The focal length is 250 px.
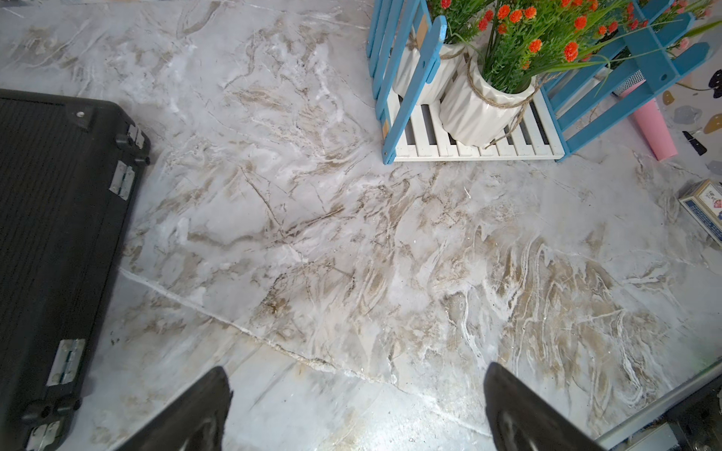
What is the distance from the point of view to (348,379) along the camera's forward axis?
264 millimetres

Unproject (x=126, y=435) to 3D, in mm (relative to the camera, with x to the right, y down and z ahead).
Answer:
(-204, 166, 223)

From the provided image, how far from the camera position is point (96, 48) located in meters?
0.33

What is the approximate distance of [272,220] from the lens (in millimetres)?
301

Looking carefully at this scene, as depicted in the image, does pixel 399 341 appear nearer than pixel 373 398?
No

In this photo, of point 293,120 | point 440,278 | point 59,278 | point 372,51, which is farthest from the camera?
point 372,51

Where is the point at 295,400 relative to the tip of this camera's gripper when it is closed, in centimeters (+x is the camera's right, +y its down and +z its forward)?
(-6.1, 10.3, 15.6)

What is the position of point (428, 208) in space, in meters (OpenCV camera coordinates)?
(0.095, -0.031, 0.338)

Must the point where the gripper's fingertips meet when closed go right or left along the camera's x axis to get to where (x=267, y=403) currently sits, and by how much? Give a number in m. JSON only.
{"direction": "left", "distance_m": 0.087}

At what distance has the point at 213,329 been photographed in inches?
10.14

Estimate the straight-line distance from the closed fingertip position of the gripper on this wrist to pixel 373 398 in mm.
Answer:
200

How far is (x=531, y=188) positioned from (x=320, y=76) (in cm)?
35.0

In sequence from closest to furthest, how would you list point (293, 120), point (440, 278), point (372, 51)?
point (440, 278)
point (293, 120)
point (372, 51)

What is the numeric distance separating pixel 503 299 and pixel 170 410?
34.2 cm

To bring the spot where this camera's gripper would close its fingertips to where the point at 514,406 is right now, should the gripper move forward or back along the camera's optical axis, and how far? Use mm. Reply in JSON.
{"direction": "back", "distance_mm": 19}

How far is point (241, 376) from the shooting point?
24.9 centimetres

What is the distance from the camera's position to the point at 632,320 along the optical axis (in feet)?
1.11

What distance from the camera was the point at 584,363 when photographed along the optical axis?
0.31 m

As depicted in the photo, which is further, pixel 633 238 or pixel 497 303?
pixel 633 238

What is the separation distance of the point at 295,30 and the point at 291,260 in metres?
0.34

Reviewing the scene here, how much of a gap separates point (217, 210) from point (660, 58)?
19.89 inches

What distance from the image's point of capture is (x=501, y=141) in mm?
371

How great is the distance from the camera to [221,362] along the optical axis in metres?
0.25

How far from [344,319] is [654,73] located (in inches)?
16.43

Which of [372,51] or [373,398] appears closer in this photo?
[373,398]

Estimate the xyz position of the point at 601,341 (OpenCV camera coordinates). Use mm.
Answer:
(310, 128, 322)

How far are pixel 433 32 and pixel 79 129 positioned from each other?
0.32 meters
